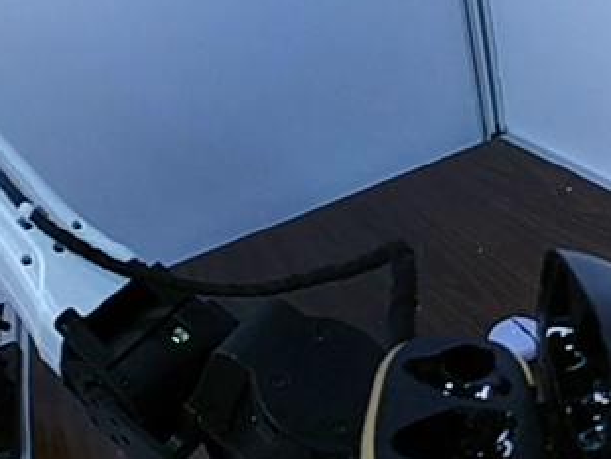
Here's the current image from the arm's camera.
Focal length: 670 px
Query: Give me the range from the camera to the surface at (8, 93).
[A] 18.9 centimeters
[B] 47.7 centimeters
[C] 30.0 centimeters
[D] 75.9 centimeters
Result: [D]
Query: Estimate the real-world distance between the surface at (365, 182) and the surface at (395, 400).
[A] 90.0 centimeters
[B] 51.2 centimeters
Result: [A]
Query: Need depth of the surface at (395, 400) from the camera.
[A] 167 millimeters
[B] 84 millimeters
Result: [B]
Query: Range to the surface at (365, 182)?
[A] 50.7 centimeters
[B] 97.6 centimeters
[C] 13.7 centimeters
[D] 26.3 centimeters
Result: [B]
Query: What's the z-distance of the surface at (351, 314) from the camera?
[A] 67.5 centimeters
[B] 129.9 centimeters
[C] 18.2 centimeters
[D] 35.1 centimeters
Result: [A]
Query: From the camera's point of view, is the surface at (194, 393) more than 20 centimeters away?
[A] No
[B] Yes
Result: [B]
